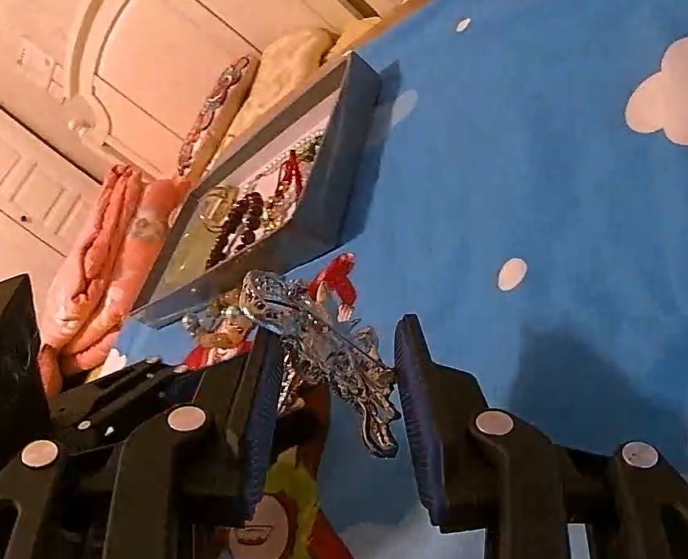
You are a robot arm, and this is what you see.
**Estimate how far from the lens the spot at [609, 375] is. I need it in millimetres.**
That's 120 millimetres.

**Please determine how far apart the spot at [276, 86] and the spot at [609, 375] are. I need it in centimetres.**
The distance is about 109.7 centimetres.

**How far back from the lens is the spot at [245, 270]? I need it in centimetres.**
Close to 31.9 centimetres.

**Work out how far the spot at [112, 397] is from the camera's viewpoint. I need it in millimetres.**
238 millimetres, roughly.

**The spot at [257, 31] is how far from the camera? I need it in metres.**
About 1.225 metres from the camera.

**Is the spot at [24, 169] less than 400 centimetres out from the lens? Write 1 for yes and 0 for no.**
1

